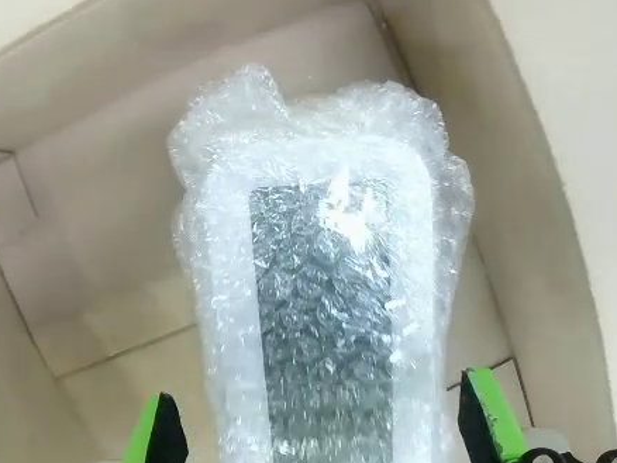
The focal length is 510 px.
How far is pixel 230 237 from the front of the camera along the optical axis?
14.9 cm

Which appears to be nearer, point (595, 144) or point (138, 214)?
point (595, 144)

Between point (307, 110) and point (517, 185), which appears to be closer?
point (307, 110)

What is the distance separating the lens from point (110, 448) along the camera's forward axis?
0.883 ft

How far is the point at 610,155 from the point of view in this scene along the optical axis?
15.5 centimetres

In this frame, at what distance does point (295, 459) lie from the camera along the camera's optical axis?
15.9 centimetres

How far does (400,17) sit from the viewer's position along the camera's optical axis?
8.63 inches

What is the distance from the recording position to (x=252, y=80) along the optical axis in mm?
144

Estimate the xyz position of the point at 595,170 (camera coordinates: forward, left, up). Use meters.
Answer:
(0.156, -0.099, 0.022)

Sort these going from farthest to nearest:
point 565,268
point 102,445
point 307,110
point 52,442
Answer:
1. point 102,445
2. point 52,442
3. point 565,268
4. point 307,110

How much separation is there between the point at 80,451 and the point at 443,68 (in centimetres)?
27.3

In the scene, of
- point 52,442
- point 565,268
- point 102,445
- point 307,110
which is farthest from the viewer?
point 102,445

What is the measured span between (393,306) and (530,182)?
7.6 cm

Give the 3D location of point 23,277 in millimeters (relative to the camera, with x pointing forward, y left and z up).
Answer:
(253, 159, -25)

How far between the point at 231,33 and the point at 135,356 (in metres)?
0.176

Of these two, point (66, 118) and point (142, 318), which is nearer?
point (66, 118)

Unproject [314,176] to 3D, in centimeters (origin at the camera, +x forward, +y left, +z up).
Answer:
(14.8, -0.2, 1.6)

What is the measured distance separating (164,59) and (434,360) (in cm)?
17.4

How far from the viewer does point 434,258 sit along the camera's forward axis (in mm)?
154

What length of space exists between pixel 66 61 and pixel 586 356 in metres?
0.239

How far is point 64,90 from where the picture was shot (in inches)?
7.82

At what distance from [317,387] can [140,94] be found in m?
0.173

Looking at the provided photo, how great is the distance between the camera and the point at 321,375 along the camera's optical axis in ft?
0.511
